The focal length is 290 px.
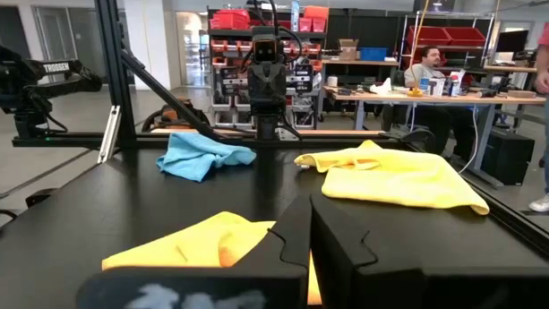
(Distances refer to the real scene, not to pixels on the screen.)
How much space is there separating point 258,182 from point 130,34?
4.61 metres

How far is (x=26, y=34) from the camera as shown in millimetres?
4130

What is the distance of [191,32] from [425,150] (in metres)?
4.25

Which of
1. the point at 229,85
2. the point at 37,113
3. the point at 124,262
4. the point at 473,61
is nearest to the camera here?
the point at 124,262

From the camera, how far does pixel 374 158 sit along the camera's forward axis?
612 mm

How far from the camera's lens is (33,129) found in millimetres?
738

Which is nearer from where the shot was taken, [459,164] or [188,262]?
[188,262]

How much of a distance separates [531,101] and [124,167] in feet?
8.34

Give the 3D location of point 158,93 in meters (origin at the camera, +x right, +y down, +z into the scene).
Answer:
(-0.280, -0.146, 0.703)

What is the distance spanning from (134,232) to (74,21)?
5107mm

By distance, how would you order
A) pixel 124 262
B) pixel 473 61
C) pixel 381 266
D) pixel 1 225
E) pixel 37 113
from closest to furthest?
pixel 381 266
pixel 124 262
pixel 1 225
pixel 37 113
pixel 473 61

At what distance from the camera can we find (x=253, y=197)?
1.615 feet

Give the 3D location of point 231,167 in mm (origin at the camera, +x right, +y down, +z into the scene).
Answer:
(-91, 28, 617)

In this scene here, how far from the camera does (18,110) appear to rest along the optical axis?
0.72 meters

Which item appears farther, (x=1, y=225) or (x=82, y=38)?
(x=82, y=38)

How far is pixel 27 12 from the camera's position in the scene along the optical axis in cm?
406.6

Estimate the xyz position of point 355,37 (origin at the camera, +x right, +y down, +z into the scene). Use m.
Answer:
(1.024, -1.490, 3.672)

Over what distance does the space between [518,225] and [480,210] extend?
0.05 meters

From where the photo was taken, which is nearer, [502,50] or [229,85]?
[229,85]

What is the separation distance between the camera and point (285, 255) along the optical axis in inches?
2.40

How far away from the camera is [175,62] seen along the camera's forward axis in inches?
174.42

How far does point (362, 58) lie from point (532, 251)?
3.38 m

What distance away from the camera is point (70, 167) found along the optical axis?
271.6 cm
